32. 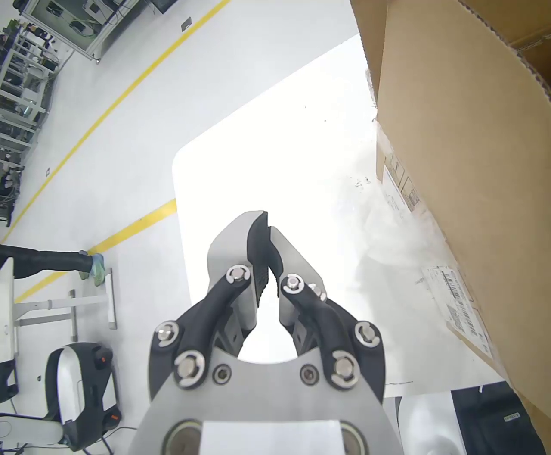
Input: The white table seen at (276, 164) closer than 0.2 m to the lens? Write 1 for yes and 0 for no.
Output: 0
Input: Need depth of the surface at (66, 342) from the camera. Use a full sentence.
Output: The camera is separated from the surface at (66, 342) by 1.80 m.
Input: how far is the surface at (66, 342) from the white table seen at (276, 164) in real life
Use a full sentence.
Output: Measured in 3D, the distance from the white table seen at (276, 164) to the surface at (66, 342) is 2.68 m.
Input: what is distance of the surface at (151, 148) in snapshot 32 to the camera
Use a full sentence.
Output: The depth of the surface at (151, 148) in snapshot 32 is 1.65 m.
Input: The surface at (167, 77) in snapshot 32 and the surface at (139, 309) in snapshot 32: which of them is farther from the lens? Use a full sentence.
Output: Of the surface at (167, 77) in snapshot 32 and the surface at (139, 309) in snapshot 32, the one farther from the camera is the surface at (167, 77) in snapshot 32.
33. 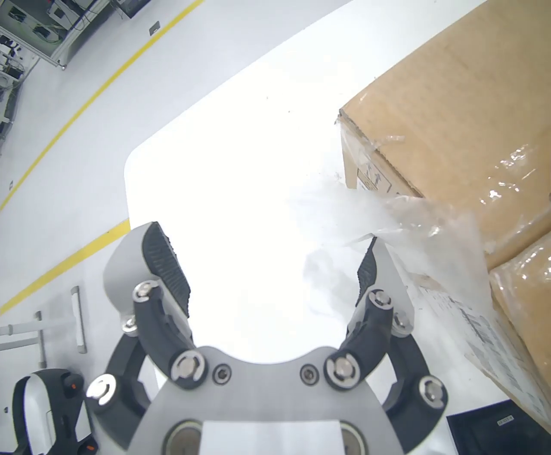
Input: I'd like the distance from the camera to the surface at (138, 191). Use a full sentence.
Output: As far as I can tell, the surface at (138, 191) is 0.44 m from the camera.
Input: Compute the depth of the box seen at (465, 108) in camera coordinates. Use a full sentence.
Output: Measured from the camera, the box seen at (465, 108) is 0.10 m away.
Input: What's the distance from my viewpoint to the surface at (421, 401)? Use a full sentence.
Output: The z-distance from the camera to the surface at (421, 401) is 0.06 m.
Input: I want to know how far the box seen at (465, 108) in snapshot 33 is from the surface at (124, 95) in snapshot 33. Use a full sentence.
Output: In the real scene, the box seen at (465, 108) in snapshot 33 and the surface at (124, 95) in snapshot 33 are separated by 2.27 m, point to point.
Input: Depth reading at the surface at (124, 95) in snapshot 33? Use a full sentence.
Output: The surface at (124, 95) in snapshot 33 sits 1.63 m from the camera.
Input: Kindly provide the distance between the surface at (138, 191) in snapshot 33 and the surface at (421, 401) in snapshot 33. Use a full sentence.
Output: A string stretched from the surface at (138, 191) in snapshot 33 to the surface at (421, 401) in snapshot 33 would measure 0.52 m.
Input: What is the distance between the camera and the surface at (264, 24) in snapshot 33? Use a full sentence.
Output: Looking through the camera, the surface at (264, 24) in snapshot 33 is about 1.22 m away.
